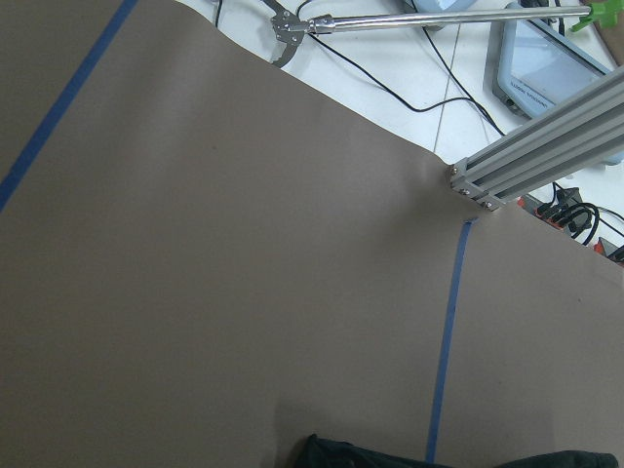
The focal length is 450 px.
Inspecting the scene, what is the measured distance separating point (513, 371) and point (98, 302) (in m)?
0.40

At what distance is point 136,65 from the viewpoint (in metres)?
0.40

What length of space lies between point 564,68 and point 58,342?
0.91 metres

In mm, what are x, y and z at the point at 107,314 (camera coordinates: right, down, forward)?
(-150, 57, 331)

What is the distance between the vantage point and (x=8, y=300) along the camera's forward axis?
308 millimetres

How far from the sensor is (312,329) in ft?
1.29

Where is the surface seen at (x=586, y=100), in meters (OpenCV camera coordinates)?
(0.229, -0.114, 0.378)

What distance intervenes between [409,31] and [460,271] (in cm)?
43.5

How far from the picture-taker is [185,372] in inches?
13.48

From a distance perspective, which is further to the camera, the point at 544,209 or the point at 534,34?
the point at 534,34

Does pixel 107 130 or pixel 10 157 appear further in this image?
pixel 107 130

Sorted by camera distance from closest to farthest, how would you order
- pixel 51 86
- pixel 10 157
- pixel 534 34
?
pixel 10 157 → pixel 51 86 → pixel 534 34

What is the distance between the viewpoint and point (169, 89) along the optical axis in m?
0.40

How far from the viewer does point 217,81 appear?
42.5 cm

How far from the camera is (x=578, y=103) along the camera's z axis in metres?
0.39

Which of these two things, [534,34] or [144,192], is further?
[534,34]

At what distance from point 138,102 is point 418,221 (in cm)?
29.3

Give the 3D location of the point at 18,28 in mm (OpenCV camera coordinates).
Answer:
(-237, -167, 362)

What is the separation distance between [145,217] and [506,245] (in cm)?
39.3

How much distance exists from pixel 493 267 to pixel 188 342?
340 millimetres

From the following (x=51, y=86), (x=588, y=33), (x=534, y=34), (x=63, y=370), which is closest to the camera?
(x=63, y=370)

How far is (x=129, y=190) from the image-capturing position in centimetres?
36.3

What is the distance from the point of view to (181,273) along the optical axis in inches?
14.26
